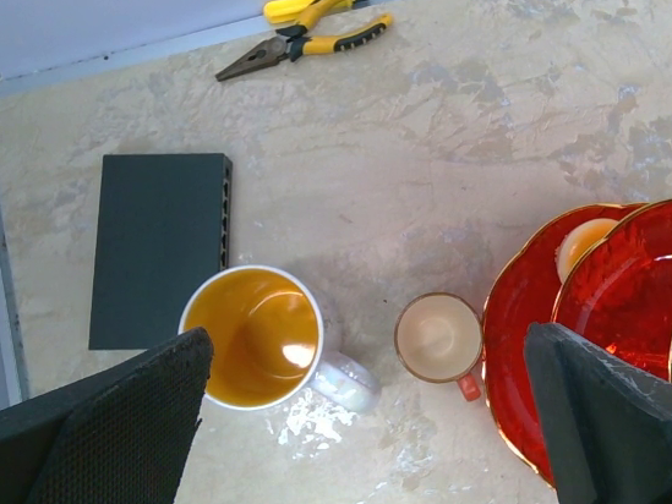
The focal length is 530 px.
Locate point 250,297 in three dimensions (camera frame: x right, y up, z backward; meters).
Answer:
(-0.059, -0.032, -0.382)

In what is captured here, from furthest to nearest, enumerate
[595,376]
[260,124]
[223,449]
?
[260,124], [223,449], [595,376]

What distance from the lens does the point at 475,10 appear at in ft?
1.53

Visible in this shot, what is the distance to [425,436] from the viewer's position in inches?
16.44

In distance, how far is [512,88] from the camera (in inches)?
17.78

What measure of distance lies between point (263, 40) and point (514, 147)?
241mm

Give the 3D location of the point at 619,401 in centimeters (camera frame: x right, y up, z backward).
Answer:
(5.2, -2.7, -9.0)

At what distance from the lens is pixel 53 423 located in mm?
88

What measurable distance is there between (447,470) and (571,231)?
0.694 ft

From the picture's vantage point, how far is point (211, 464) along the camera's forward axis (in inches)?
17.13

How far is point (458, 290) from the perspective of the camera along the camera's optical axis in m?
0.43

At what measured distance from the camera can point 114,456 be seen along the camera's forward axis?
0.343 feet

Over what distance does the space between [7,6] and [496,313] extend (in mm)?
454

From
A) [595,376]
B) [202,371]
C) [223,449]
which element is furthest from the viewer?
[223,449]

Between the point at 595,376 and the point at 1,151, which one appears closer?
the point at 595,376

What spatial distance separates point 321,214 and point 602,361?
360 millimetres

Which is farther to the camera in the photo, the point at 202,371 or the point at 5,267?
the point at 5,267

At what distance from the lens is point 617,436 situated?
92 millimetres

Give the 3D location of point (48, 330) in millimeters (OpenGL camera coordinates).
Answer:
(-235, -65, -467)

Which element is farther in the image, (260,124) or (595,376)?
(260,124)

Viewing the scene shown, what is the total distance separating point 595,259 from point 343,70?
28.6 cm

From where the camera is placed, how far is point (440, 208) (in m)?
0.44

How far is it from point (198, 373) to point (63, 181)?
40.7 cm
